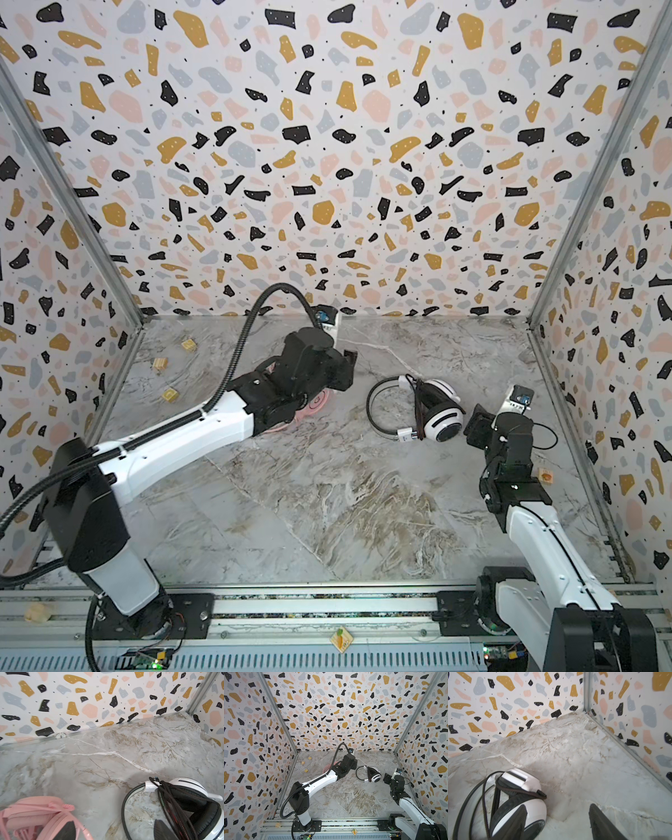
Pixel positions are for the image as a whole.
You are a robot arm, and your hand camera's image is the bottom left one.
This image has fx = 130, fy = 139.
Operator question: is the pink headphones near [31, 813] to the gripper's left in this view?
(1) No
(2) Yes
2
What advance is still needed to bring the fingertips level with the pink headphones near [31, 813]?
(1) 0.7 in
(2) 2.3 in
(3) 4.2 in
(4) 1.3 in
3
